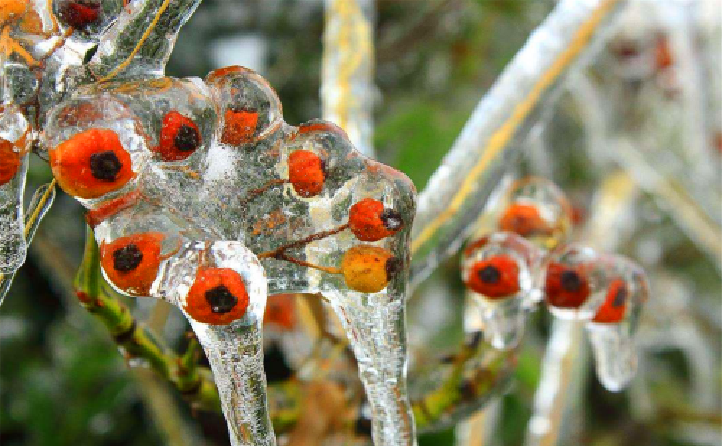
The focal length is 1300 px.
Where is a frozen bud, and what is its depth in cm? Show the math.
Pixel: (501, 285)
Endpoints: (498, 233), (506, 348)
Apparent span = √((506 − 498)² + (348 − 233)²) = 115 px
True span ≈ 1.6 cm
Distance from the camera = focal length × true span / apparent span = 1300 × 1.6 / 115 = 18.1 cm
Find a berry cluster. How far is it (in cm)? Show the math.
Pixel: (184, 158)
Endpoints: (51, 143), (406, 227)
Apparent span = √((406 − 51)² + (227 − 143)²) = 365 px
True span ≈ 3.9 cm
Distance from the camera = focal length × true span / apparent span = 1300 × 3.9 / 365 = 13.9 cm
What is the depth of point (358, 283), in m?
0.147
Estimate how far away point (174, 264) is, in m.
0.137
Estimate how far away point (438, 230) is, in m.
0.201
